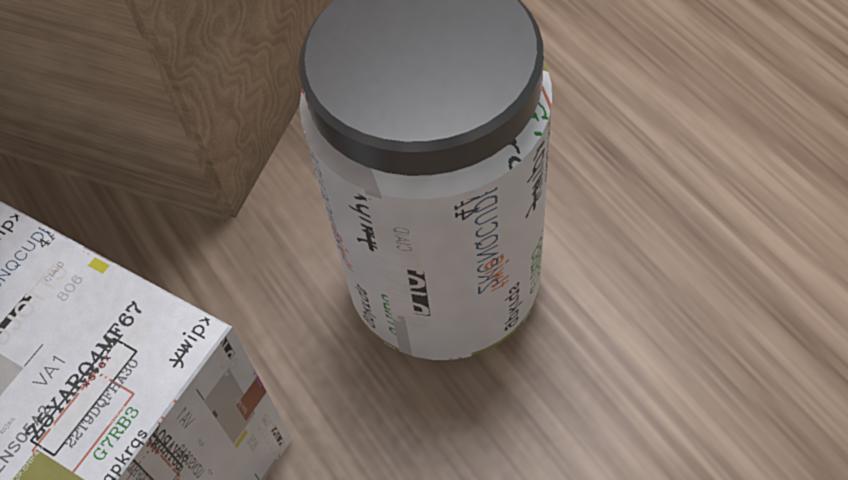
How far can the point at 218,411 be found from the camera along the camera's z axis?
0.961ft

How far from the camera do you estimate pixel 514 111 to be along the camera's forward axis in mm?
262

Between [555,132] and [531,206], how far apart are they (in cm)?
12.5

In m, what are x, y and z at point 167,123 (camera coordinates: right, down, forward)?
(-0.094, -0.043, 0.357)

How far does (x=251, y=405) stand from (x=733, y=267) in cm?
19.5

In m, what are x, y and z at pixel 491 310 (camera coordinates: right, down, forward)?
(0.024, 0.025, 0.339)

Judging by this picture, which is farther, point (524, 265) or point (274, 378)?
point (274, 378)

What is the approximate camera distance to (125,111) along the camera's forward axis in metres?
0.361

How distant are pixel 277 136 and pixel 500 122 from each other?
0.188m

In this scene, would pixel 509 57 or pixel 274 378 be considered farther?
pixel 274 378

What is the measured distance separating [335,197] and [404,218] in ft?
0.083

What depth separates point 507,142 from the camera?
269mm

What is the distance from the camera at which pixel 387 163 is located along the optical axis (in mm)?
264

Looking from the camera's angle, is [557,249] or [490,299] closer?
[490,299]

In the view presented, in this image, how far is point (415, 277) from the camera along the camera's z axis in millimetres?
311

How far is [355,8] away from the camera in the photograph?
11.19 inches

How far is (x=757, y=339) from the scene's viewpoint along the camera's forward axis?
365 millimetres
